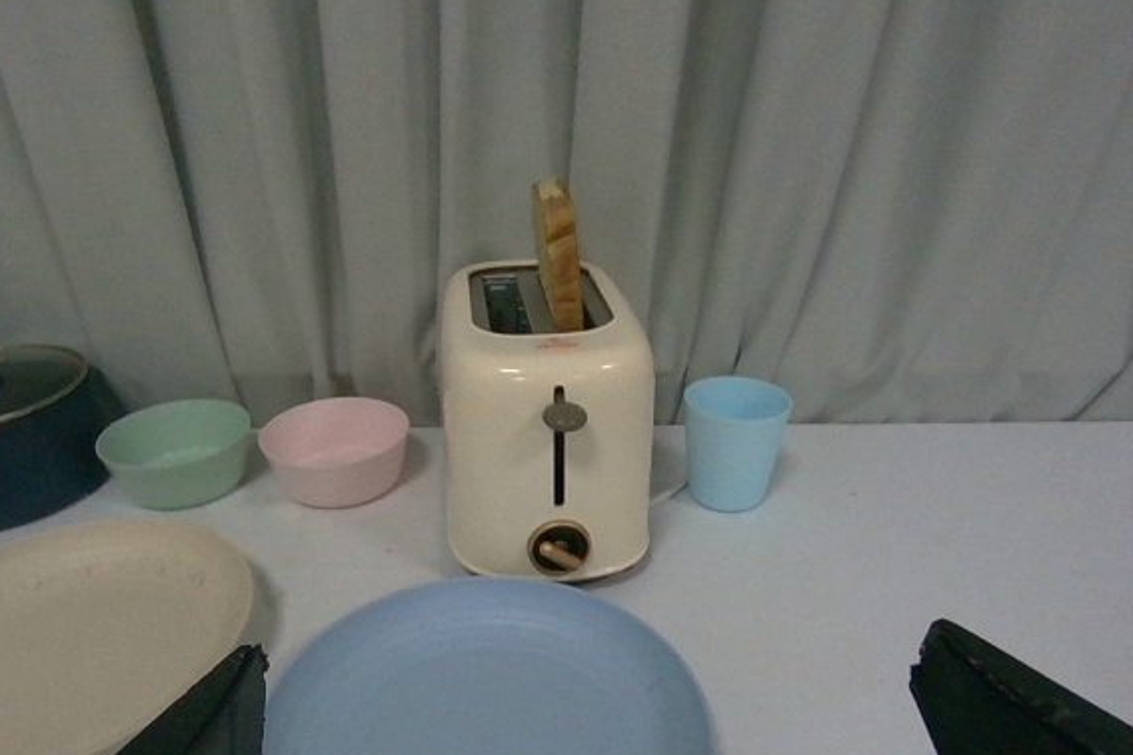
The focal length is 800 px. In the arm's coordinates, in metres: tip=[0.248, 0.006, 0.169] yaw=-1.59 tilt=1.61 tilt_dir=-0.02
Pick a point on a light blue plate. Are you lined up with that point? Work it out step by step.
Light blue plate: pixel (484, 750)
Going straight down, the gripper lands: below the picture
Error right in the picture: about -0.021 m
Error up in the picture: about 0.215 m
Picture right, in the arm's axes = (cos(yaw), sin(yaw)) = (cos(-1.59), sin(-1.59)) = (-0.019, -1.000)
Picture up, in the arm's axes = (-sin(yaw), cos(yaw)) = (1.000, -0.019)
Move = error right * picture right + error up * picture up = -0.021 * (-0.019, -1.000) + 0.215 * (1.000, -0.019) = (0.215, 0.017) m
Target = tip + move = (0.248, 0.006) + (0.215, 0.017) = (0.463, 0.023) m
Length of the move = sqrt(0.215^2 + 0.017^2) = 0.216 m
Lined up (within 0.02 m)? 0.216 >= 0.02, so no
